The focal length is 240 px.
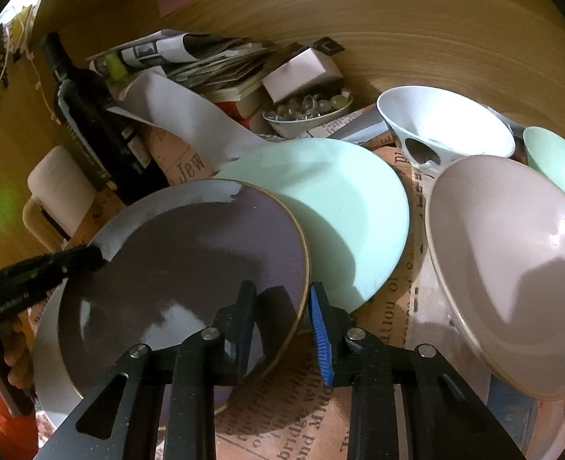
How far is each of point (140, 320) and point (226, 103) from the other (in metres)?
0.23

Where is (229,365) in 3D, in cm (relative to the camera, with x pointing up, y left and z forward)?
(-4.3, 1.7, 6.6)

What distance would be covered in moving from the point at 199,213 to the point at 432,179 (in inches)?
8.06

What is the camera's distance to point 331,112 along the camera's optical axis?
8.58 inches

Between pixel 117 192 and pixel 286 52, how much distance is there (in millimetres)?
262

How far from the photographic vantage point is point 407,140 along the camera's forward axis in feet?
0.53

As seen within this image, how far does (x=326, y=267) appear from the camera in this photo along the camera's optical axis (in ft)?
0.50

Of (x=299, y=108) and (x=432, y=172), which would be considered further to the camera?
(x=299, y=108)

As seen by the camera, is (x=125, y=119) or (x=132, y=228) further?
(x=125, y=119)

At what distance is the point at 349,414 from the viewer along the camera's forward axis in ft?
0.29

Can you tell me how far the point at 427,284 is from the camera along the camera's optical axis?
0.414 feet

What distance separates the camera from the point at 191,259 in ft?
0.53

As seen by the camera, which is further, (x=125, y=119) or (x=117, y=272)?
(x=125, y=119)

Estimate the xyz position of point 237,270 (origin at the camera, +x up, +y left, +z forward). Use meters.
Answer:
(-0.025, 0.028, 0.143)

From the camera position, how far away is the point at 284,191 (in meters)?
0.21

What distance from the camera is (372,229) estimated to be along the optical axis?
0.16 metres

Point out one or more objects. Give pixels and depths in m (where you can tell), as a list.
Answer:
- white bowl [444, 127]: 0.203 m
- tilted pinkish bowl [516, 269]
- mint bowl [559, 166]
- small bowl [306, 124]: 0.226 m
- mint plate [348, 208]: 0.179 m

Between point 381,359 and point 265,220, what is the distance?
0.367ft
